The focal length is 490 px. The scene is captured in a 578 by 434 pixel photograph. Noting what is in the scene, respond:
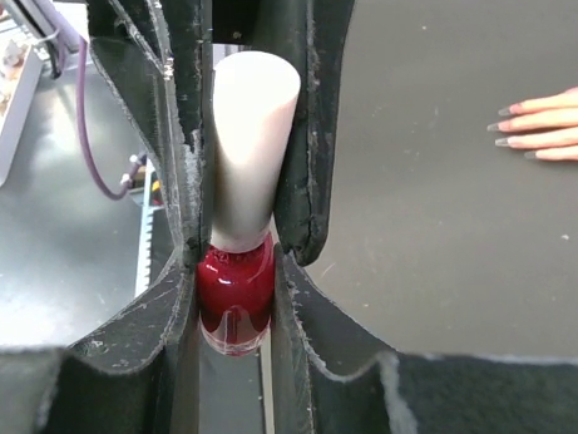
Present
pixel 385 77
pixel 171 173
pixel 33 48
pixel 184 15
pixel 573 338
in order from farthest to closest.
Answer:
1. pixel 33 48
2. pixel 385 77
3. pixel 573 338
4. pixel 171 173
5. pixel 184 15

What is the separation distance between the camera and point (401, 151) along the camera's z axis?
53.4 centimetres

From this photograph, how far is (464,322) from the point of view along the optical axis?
43.4 centimetres

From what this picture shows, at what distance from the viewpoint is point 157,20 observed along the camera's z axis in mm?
84

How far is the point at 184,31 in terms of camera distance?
83mm

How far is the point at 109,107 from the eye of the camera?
682 mm

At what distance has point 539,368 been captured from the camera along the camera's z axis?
3.6 cm

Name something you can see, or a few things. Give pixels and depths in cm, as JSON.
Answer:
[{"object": "red polish bottle", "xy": [235, 304], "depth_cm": 11.6}]

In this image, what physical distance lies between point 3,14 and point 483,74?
0.86 meters

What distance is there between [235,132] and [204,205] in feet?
0.05

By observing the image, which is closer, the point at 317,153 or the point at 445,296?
the point at 317,153

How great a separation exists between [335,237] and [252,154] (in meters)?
0.42

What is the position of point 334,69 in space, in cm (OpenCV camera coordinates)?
(0.8, -2.8, 9.2)

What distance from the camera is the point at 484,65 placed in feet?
1.86

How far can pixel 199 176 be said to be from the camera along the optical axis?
8.7 centimetres

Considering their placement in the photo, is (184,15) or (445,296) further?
(445,296)

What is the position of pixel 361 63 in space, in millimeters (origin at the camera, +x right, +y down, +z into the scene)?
(91, -193, 613)

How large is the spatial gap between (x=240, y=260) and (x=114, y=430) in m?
0.07
